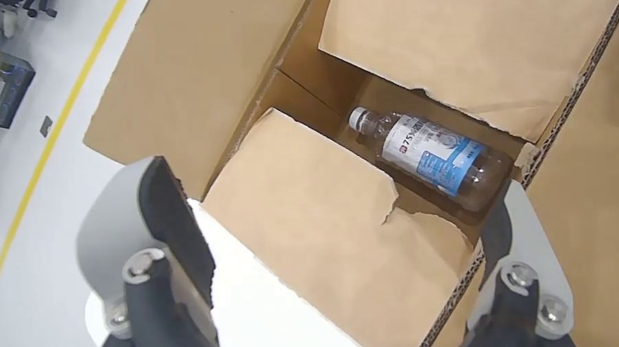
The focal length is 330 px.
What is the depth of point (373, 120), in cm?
38.6
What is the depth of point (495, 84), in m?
0.25
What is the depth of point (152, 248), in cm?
8.3
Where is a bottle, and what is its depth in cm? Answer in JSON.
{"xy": [447, 160], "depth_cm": 32.1}
